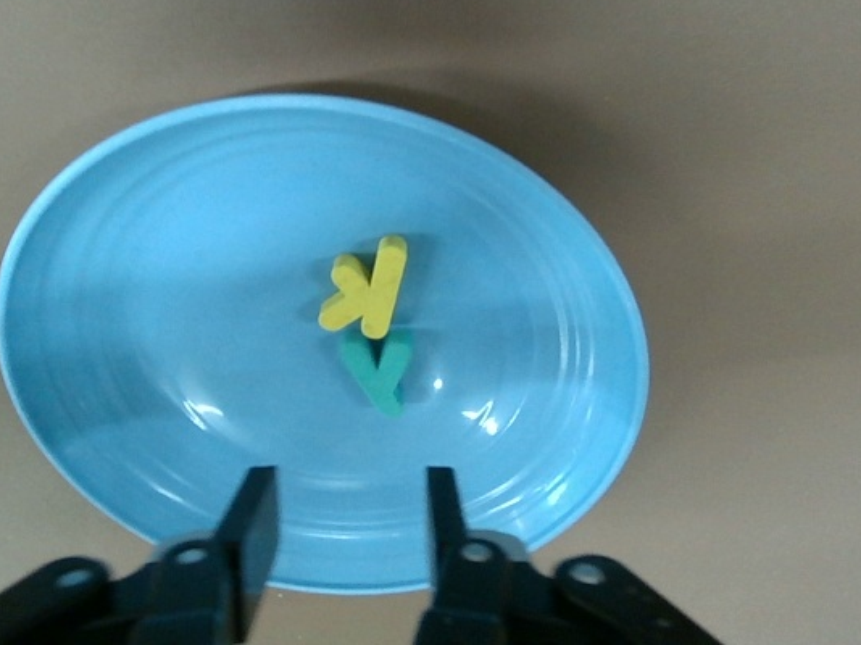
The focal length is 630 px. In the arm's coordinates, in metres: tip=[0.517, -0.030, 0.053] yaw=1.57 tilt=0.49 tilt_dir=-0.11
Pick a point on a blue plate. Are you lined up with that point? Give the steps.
Blue plate: pixel (110, 353)
Spot straight below the gripper: (364, 376)
Offset right in the image ≈ -0.084 m
Offset up in the image ≈ 0.007 m
Image right, in the arm's axes = (cos(yaw), sin(yaw)) = (cos(1.57), sin(1.57)) = (0.001, 1.000)
Image up, in the arm's axes = (-sin(yaw), cos(yaw)) = (-1.000, 0.001)
Move = offset right · image right + offset up · image up = -0.084 · (0.001, 1.000) + 0.007 · (-1.000, 0.001) = (-0.007, -0.084) m
New position = tip + move = (0.517, -0.030) + (-0.007, -0.084) = (0.510, -0.114) m
Length of the move = √((-0.007)² + (-0.084)²) = 0.084 m
Lined up (within 0.02 m)? 0.084 ≥ 0.02, so no
